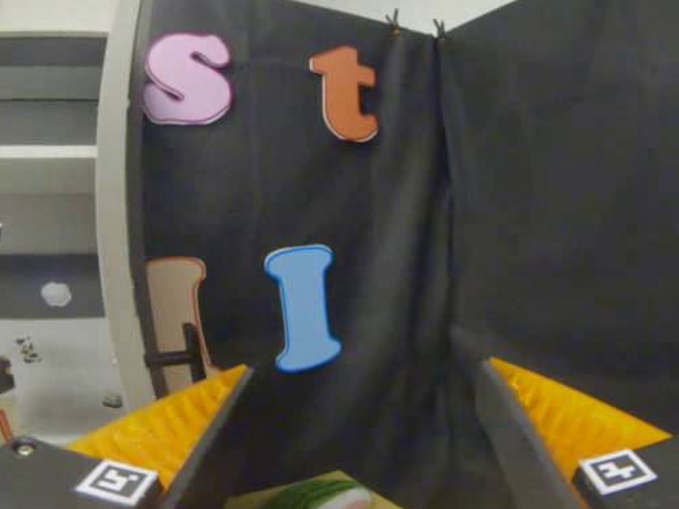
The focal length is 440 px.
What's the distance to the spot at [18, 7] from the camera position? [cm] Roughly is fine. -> 32 centimeters
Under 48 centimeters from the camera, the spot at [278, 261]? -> nope
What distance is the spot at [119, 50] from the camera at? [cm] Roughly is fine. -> 19 centimeters
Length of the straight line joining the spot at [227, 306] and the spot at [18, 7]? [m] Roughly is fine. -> 0.67 meters
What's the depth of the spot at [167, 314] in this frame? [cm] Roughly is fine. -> 76 centimeters
